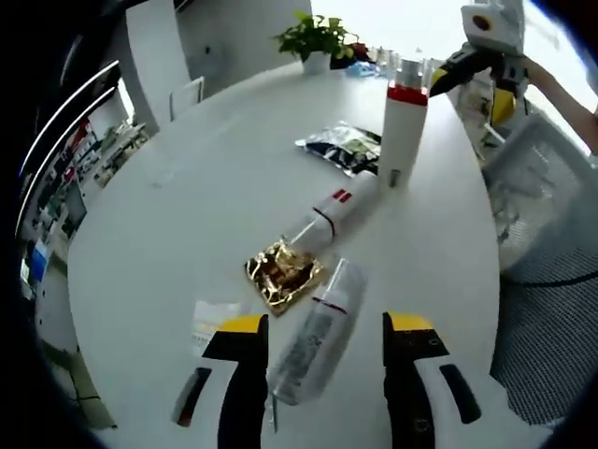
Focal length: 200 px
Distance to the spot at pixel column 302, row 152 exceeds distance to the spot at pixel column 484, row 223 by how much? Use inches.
4

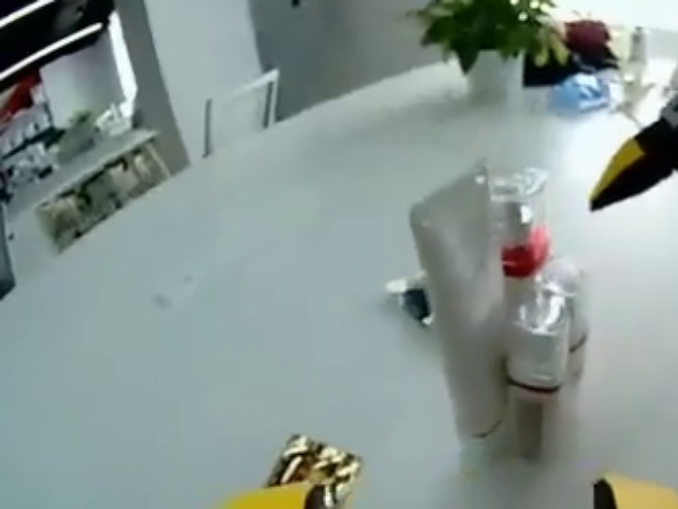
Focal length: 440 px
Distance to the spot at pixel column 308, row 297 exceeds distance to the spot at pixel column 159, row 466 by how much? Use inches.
5

